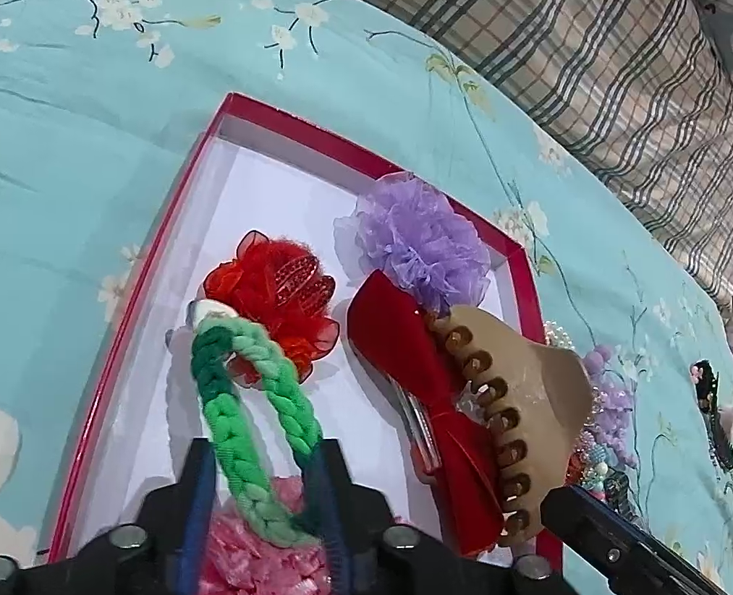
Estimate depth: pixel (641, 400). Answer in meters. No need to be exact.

Close to 0.35 meters.

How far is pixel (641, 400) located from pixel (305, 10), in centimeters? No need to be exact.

~43 centimeters

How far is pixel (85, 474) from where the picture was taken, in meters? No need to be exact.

Roughly 0.10 meters.

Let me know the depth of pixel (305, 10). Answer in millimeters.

287 millimeters from the camera.

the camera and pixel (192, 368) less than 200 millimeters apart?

Yes

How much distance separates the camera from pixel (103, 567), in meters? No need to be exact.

It's 0.06 meters away.

